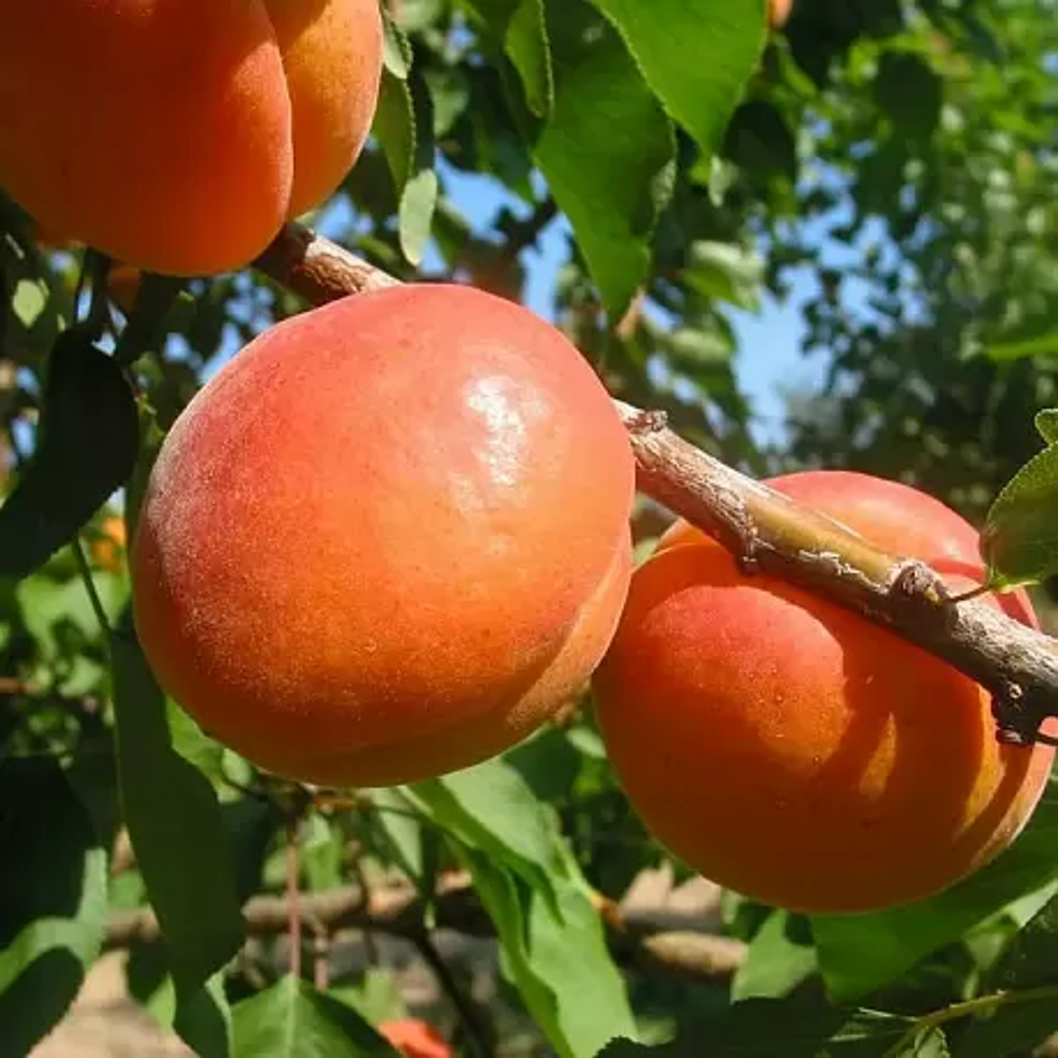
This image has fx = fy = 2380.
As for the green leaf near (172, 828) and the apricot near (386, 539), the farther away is the green leaf.
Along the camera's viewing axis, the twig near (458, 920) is 18.6 inches out.
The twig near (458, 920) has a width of 0.4 inches.
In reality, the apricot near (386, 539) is 1.9 inches wide.
